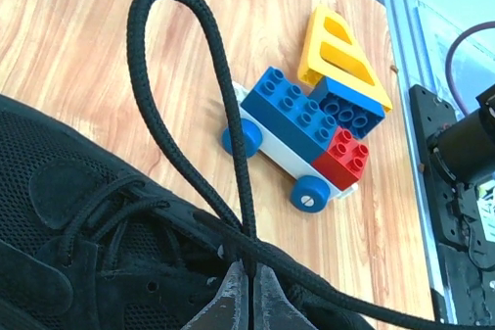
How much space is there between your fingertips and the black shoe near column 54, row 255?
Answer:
About 2.7 in from the black shoe near column 54, row 255.
